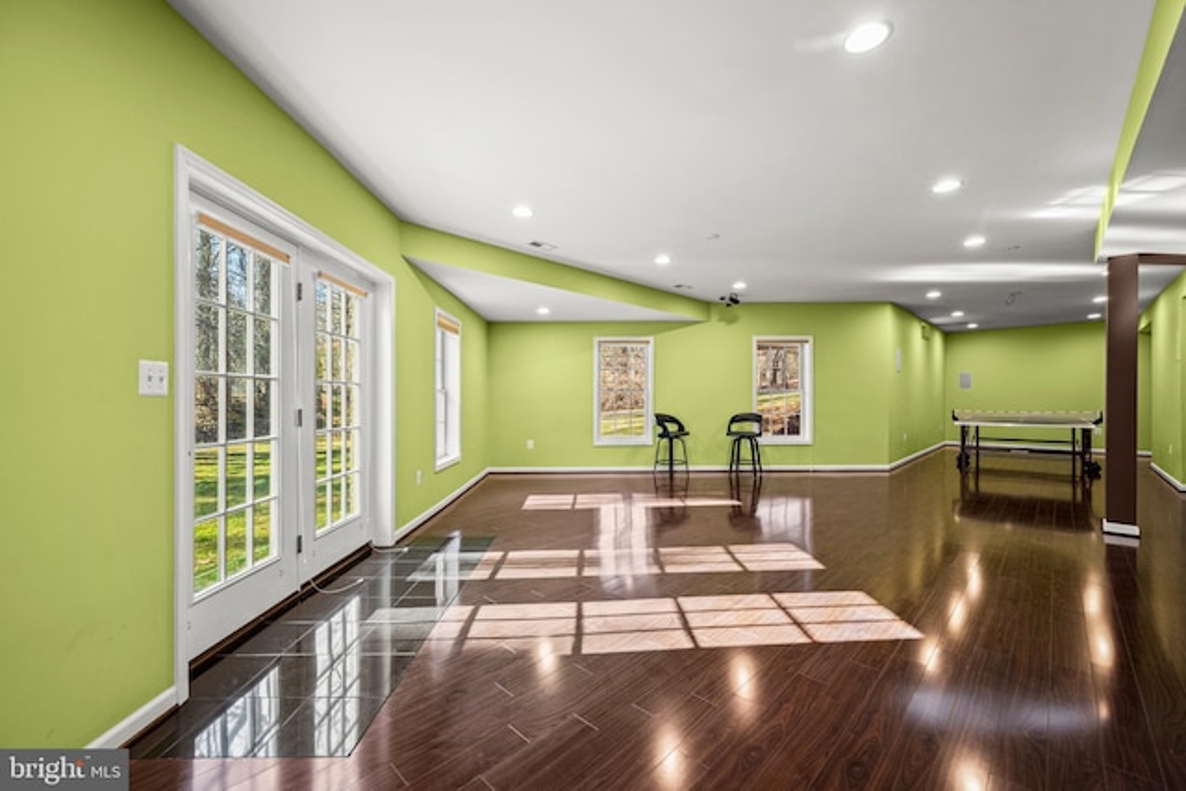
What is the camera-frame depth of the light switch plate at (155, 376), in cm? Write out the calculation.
Edges: (153, 360), (153, 396)
True size parallel to the image plane ~ 13.3 cm
Size in pixels = 396 - 360 = 36 px
Focal length ~ 520 px
Depth = focal length * true size / size in pixels = 520 * 13.3 / 36 = 192.1 cm
